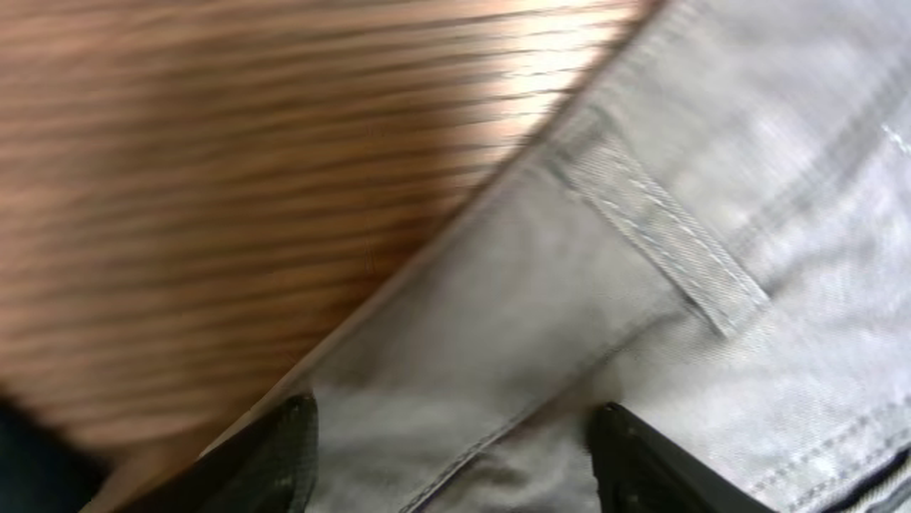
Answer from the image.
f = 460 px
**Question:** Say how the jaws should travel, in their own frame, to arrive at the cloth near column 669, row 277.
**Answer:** 0.046 metres right, 0.026 metres up, 0.015 metres forward

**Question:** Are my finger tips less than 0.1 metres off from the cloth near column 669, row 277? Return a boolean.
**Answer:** True

